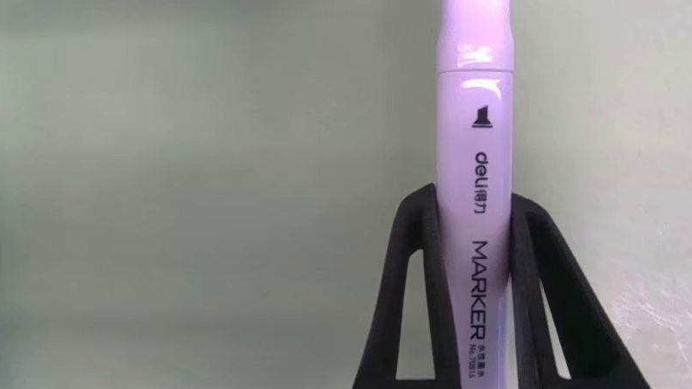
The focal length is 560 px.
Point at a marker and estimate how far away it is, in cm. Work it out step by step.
Pixel: (474, 37)
Endpoints: (437, 181), (510, 181)
Size in pixels = 510 - 437 = 73 px
Real size ≈ 1.9 cm
Distance from the camera = focal length * real size / size in pixels = 560 * 1.9 / 73 = 14.6 cm
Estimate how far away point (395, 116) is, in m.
0.15
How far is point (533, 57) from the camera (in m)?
0.15
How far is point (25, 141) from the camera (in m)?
0.16
